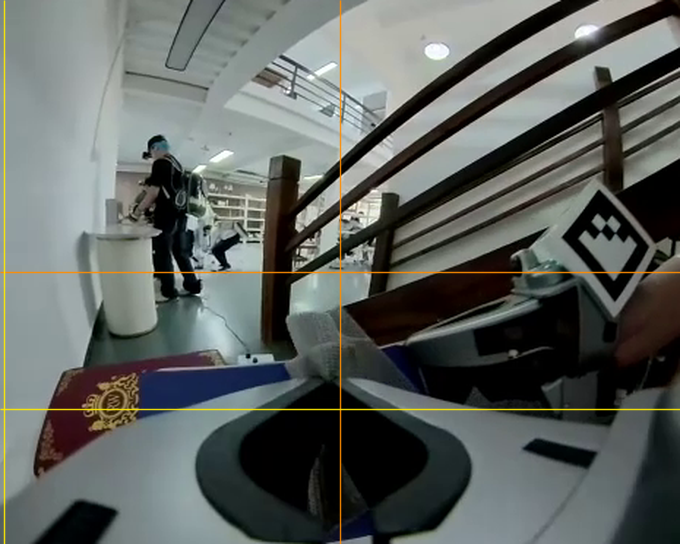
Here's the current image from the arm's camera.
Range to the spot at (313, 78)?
about 3.46 meters
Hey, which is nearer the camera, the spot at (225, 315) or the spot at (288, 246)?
the spot at (288, 246)
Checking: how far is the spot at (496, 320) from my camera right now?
about 0.13 meters
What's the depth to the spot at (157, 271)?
about 1.78 meters
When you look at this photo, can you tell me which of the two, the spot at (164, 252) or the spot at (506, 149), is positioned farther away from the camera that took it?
the spot at (164, 252)
